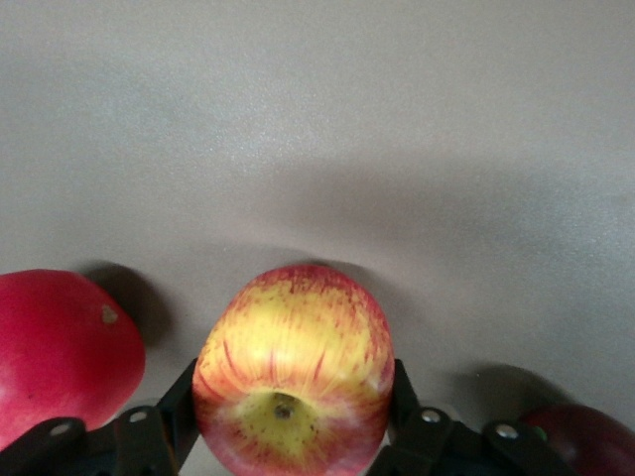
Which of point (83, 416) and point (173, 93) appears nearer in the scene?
point (83, 416)

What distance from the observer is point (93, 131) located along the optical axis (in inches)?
6.75

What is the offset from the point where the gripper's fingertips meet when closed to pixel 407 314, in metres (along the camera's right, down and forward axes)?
(0.049, -0.030, 0.009)

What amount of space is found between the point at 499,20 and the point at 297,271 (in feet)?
0.404

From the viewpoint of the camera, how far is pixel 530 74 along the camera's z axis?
0.149 metres

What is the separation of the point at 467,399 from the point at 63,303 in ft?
0.575

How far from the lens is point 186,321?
18.4 cm

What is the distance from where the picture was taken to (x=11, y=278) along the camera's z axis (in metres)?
0.146

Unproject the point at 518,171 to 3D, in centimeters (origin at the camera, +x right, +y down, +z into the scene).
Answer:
(8.1, -2.9, 15.6)

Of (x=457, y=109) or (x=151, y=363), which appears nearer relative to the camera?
(x=457, y=109)

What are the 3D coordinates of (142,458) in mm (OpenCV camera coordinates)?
(-40, 49, 86)

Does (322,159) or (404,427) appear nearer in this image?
(404,427)

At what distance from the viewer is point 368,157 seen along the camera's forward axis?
16.1 cm

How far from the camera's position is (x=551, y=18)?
145mm

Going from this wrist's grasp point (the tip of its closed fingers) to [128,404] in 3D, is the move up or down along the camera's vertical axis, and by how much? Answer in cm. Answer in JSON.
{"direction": "down", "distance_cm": 2.1}

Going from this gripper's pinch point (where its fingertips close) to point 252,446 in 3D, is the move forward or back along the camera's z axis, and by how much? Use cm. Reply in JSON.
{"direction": "back", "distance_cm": 4.8}

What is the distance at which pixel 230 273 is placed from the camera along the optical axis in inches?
6.98

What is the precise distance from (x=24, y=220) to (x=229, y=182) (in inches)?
4.07

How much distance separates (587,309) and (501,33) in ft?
0.394

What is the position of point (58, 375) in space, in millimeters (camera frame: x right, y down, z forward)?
(-89, 45, 130)

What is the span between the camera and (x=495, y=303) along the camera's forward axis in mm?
168

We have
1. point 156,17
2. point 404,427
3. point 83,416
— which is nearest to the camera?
point 404,427

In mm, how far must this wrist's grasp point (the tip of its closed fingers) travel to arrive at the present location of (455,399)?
75

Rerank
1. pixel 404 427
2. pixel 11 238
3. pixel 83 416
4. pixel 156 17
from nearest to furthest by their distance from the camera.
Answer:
1. pixel 404 427
2. pixel 83 416
3. pixel 156 17
4. pixel 11 238

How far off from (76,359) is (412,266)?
134 mm

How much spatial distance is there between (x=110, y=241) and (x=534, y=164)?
0.189 meters

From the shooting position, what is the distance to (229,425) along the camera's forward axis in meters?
0.116
